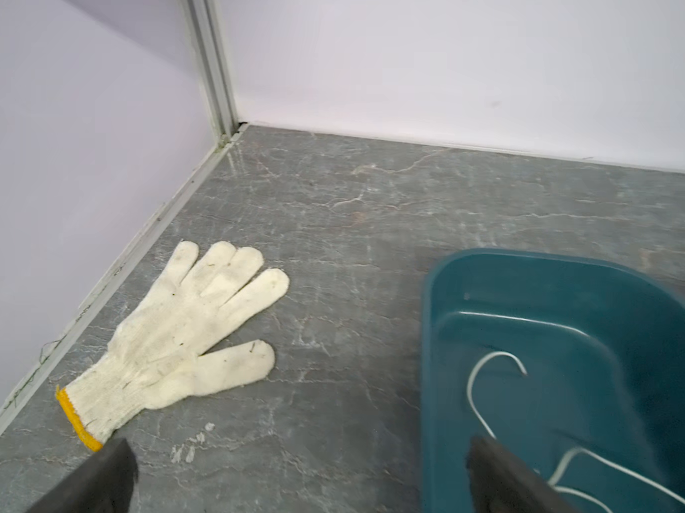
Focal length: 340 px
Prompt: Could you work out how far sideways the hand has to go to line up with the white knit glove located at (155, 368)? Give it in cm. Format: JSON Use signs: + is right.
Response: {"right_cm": -11.4}

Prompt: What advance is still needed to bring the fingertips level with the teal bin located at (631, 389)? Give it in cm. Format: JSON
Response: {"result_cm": 11.1}

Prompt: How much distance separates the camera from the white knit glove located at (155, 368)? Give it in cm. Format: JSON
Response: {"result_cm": 28.5}

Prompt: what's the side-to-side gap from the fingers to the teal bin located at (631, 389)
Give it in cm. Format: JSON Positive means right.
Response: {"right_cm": 24.0}

